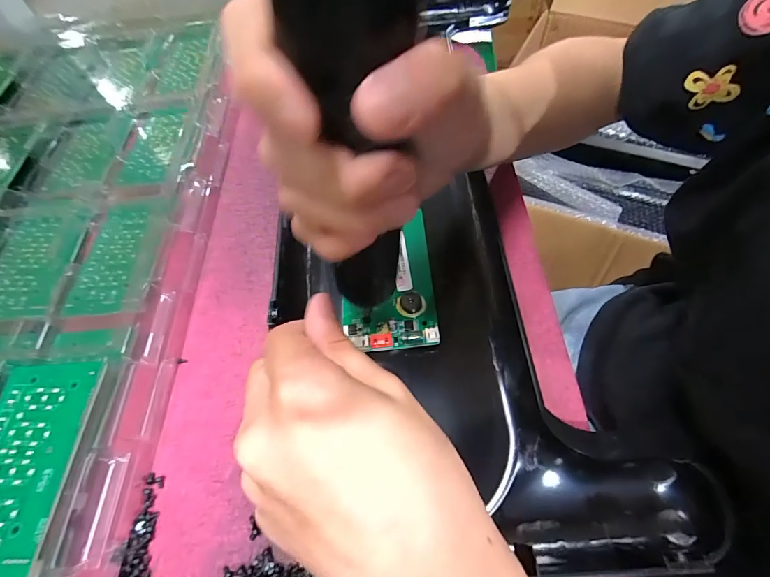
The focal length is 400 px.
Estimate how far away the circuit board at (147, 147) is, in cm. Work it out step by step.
Opposite edges: (168, 112), (140, 184)
True size ≈ 6.8 cm
Apparent size = √((168 − 140)² + (184 − 112)²) = 77 px
Depth = focal length × true size / apparent size = 400 × 6.8 / 77 = 35.3 cm
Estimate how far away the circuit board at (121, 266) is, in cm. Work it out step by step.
Opposite edges: (148, 201), (93, 315)
True size ≈ 9.4 cm
Apparent size = √((148 − 93)² + (315 − 201)²) = 127 px
Depth = focal length × true size / apparent size = 400 × 9.4 / 127 = 29.6 cm
